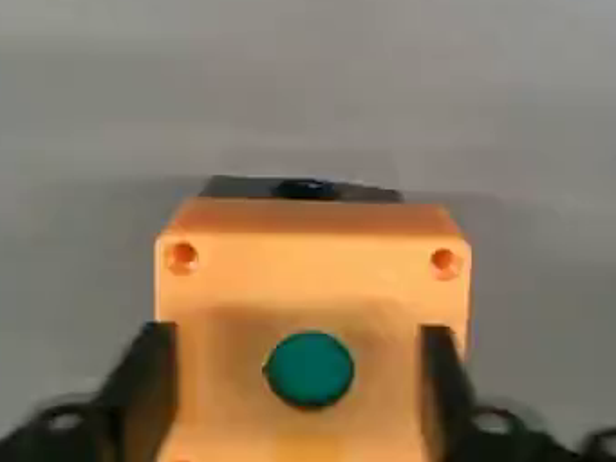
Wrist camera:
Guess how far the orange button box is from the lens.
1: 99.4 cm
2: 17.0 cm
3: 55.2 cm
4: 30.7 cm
2
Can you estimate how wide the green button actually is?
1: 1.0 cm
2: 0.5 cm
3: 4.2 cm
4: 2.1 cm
4
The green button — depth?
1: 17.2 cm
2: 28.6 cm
1
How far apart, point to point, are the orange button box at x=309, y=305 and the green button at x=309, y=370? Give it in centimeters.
1.7 cm
